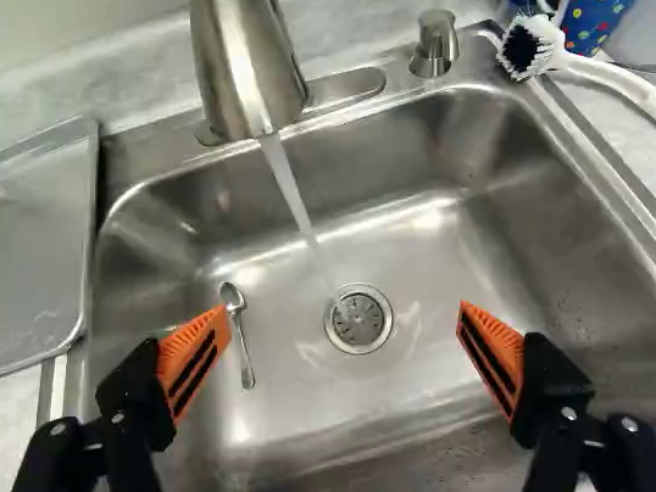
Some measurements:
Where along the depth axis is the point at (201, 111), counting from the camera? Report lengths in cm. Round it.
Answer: 41 cm
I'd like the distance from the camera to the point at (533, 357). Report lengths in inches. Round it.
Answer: 5 in
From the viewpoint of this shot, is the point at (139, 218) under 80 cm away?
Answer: yes
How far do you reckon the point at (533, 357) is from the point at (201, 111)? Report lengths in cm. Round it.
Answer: 46 cm
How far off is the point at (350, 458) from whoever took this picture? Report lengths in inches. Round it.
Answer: 16 in
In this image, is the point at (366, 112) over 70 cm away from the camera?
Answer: no
